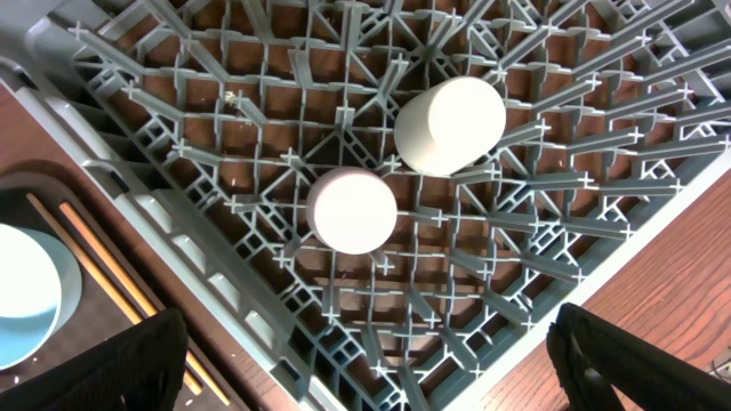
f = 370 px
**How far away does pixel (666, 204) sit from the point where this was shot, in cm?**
Maybe 35 centimetres.

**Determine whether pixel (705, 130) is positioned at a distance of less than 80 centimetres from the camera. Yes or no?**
yes

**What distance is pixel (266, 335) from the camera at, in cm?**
About 28 centimetres.

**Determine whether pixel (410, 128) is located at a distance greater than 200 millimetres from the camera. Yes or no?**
yes

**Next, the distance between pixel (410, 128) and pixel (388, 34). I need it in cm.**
About 11 centimetres, straight-line.

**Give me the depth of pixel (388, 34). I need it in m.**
The camera is 0.34 metres from pixel (388, 34).

